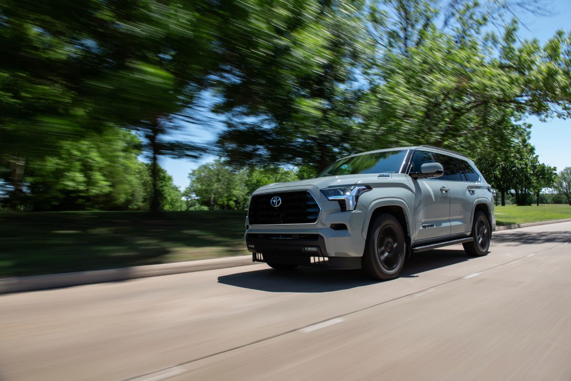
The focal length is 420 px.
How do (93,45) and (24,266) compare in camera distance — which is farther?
(93,45)

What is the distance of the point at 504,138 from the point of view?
738 inches

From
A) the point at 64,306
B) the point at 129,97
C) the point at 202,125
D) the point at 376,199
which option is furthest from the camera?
the point at 202,125

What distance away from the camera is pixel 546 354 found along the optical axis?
10.2 ft

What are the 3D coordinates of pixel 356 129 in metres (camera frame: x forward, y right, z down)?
(11.83, 1.98, -1.71)

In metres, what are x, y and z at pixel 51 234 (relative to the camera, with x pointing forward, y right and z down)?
(8.46, -4.69, 0.88)

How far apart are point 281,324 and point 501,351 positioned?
5.88ft

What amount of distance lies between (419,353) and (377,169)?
3.80 metres

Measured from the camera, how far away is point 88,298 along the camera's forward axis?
198 inches

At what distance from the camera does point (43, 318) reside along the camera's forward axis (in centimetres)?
414

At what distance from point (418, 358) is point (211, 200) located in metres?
74.1

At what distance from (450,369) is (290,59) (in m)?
7.49

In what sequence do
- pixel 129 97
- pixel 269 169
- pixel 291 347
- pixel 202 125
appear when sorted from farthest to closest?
pixel 269 169, pixel 202 125, pixel 129 97, pixel 291 347

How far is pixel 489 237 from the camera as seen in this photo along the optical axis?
9016 millimetres

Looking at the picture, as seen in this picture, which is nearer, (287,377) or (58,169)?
(287,377)

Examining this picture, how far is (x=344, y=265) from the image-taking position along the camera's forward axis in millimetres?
5320

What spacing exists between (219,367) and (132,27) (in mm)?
6105

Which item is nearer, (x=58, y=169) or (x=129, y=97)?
(x=129, y=97)

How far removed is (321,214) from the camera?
536cm

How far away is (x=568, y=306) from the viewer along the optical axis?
14.6ft

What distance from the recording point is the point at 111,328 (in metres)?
3.84

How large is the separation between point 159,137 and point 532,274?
7.71 m

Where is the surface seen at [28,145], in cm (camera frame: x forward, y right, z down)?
(641, -390, -67)
